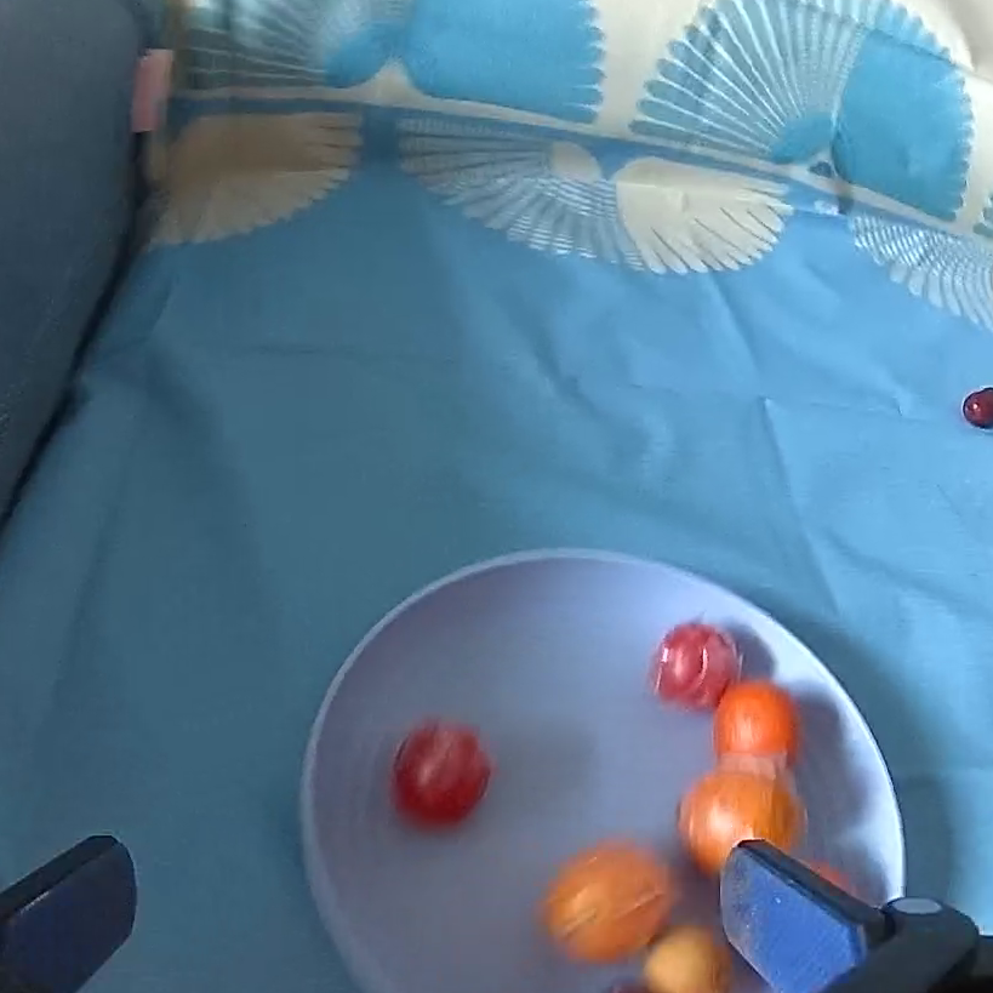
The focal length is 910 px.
Which horizontal direction in the image must a gripper holding the red tomato at <444, 769> go to deliver it to the orange fruit at <612, 894>, right or left?
right
If someone at the camera is told to take the leftmost of the two, which do they pick, the orange fruit at <612, 894> or the red tomato at <444, 769>?
the red tomato
